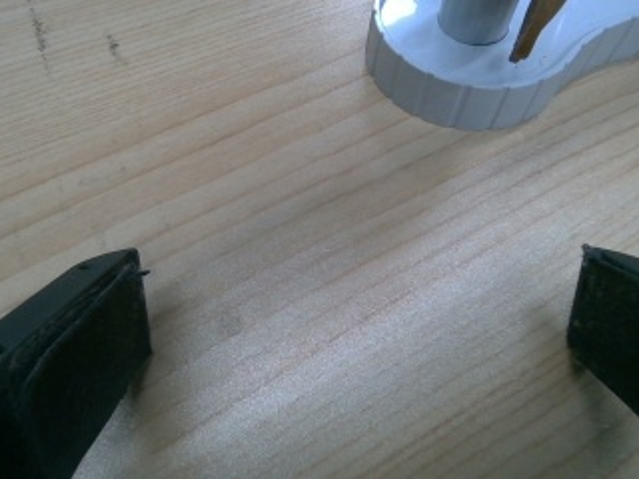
- The spot at pixel column 86, row 218 — depth? I need it in centimetres. Round it. Say it as you would aloud.
- Eleven centimetres.
- Find the depth of the spot at pixel column 604, row 52. I need it in centimetres. Round it. Say it as you would aloud.
- Thirteen centimetres.
- Distance of the spot at pixel column 446, row 190 from camera < 6 centimetres?
- No.
- For this image, is the camera closer to the spot at pixel column 514, row 240 or not, when compared with the spot at pixel column 196, row 32?
- Yes.
- How much distance separates the camera from the spot at pixel column 144, row 92? I need it in centimetres. Round it. Say it as you would aloud.
- Thirteen centimetres.
- What is the distance between the spot at pixel column 144, row 92 and the spot at pixel column 196, row 32, measured point to point? I need it in centimetres. Round it. Say it as you would aloud.
- Three centimetres.
